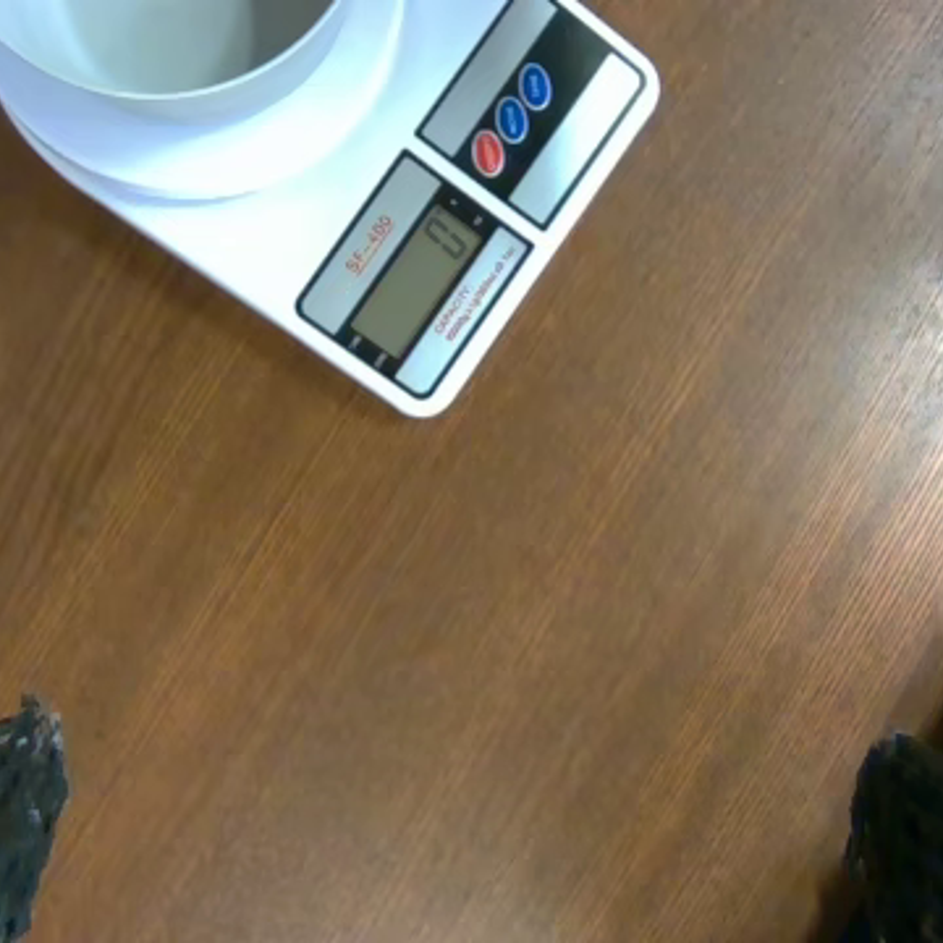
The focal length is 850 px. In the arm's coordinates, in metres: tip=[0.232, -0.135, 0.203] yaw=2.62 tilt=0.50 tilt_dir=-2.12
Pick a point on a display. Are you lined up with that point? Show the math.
Display: pixel (438, 250)
Going straight down, the gripper lands at: (460, 589)
Error right in the picture: about -0.008 m
Error up in the picture: about 0.119 m
Picture right, in the arm's axes = (cos(yaw), sin(yaw)) = (cos(2.62), sin(2.62)) = (-0.867, 0.498)
Picture up, in the arm's axes = (-sin(yaw), cos(yaw)) = (-0.498, -0.867)
Move = error right * picture right + error up * picture up = -0.008 * (-0.867, 0.498) + 0.119 * (-0.498, -0.867) = (-0.052, -0.107) m
Goal = tip + move = (0.232, -0.135) + (-0.052, -0.107) = (0.180, -0.242) m
Length of the move = sqrt((-0.052)^2 + (-0.107)^2) = 0.119 m
Lined up (within 0.02 m)? 0.119 >= 0.02, so no
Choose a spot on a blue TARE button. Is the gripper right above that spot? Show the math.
Blue TARE button: pixel (533, 77)
Going straight down, the gripper lands at: (460, 589)
Error right in the picture: about 0.024 m
Error up in the picture: about 0.180 m
Picture right, in the arm's axes = (cos(yaw), sin(yaw)) = (cos(2.62), sin(2.62)) = (-0.867, 0.498)
Picture up, in the arm's axes = (-sin(yaw), cos(yaw)) = (-0.498, -0.867)
Move = error right * picture right + error up * picture up = 0.024 * (-0.867, 0.498) + 0.180 * (-0.498, -0.867) = (-0.110, -0.144) m
Goal = tip + move = (0.232, -0.135) + (-0.110, -0.144) = (0.122, -0.279) m
Length of the move = sqrt((-0.110)^2 + (-0.144)^2) = 0.181 m
Lined up (within 0.02 m)? 0.181 >= 0.02, so no
